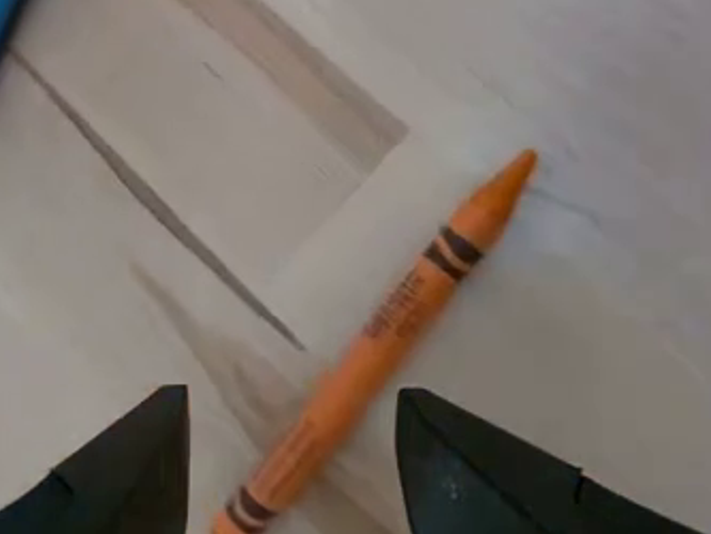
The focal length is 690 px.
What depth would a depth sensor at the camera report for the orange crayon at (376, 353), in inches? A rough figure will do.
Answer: approx. 5 inches
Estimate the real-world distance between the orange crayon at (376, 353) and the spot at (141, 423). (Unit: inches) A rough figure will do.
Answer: approx. 2 inches
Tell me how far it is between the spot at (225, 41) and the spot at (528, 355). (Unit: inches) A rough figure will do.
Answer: approx. 3 inches
